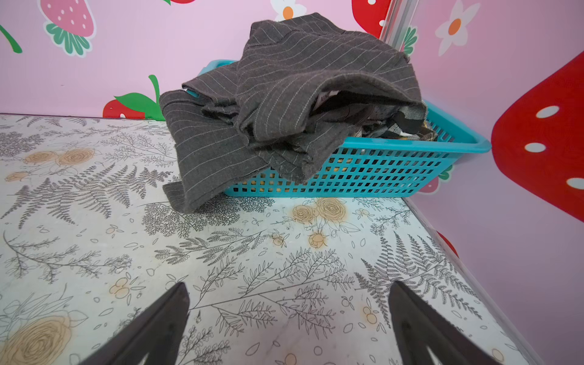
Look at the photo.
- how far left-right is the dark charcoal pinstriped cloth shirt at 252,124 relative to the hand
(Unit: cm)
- left: 2.8 centimetres
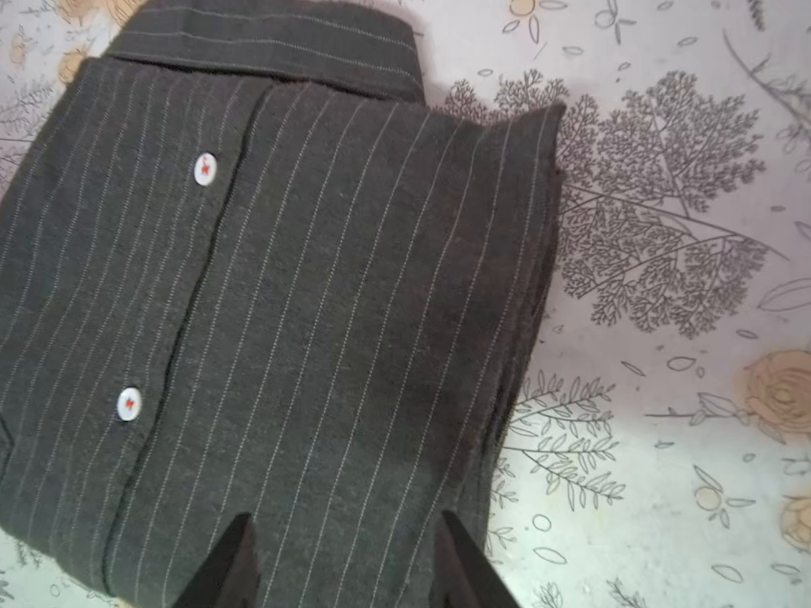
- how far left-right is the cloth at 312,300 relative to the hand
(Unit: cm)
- left: 1.0 centimetres
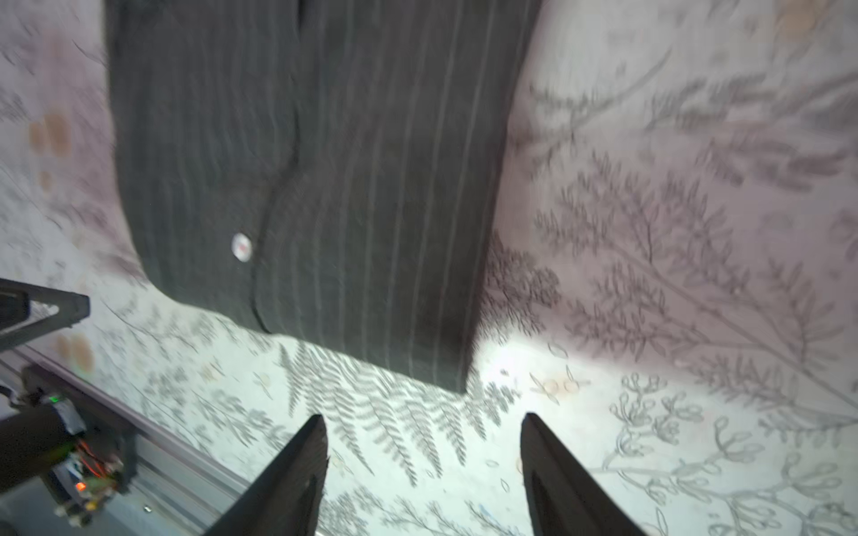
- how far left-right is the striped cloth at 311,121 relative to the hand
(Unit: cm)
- left: 5.0 centimetres
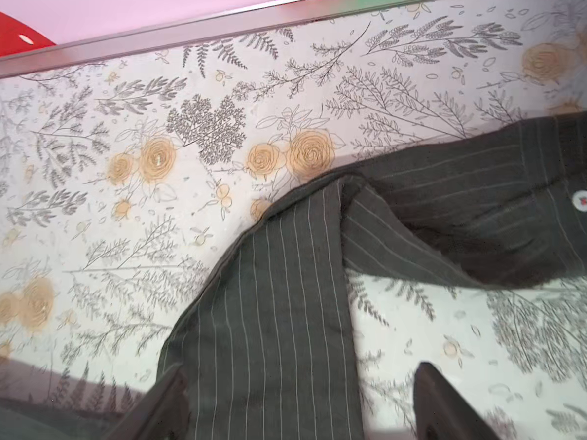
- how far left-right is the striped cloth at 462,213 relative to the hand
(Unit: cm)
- right: 11.0 centimetres
